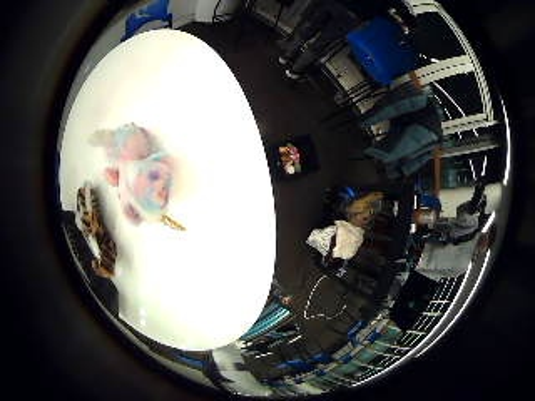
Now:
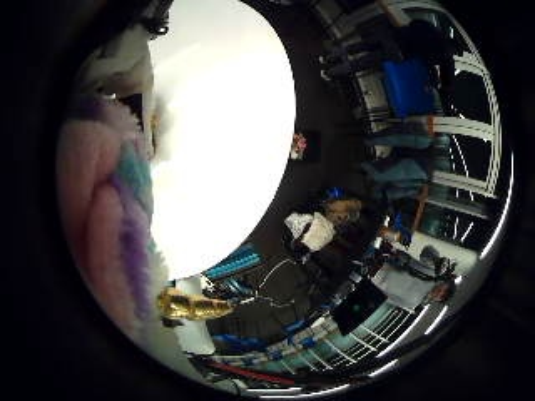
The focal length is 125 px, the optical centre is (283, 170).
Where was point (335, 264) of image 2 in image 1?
[374, 261]
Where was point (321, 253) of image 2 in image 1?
[357, 256]
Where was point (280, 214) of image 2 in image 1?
[299, 239]
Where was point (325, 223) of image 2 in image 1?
[350, 227]
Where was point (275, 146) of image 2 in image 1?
[246, 198]
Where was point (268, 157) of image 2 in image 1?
[242, 220]
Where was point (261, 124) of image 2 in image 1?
[211, 175]
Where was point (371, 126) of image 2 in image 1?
[358, 107]
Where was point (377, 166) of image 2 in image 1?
[384, 147]
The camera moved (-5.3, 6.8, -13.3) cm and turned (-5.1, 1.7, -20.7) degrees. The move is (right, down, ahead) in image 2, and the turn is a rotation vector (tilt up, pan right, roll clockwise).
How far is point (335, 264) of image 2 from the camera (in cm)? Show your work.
Match in image 1: (374, 261)
Lens distortion: too large to triangulate
Depth by eye ≈ 150.2 cm
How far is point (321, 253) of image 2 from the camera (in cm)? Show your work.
Match in image 1: (357, 256)
Lens distortion: too large to triangulate
Depth by eye ≈ 167.1 cm
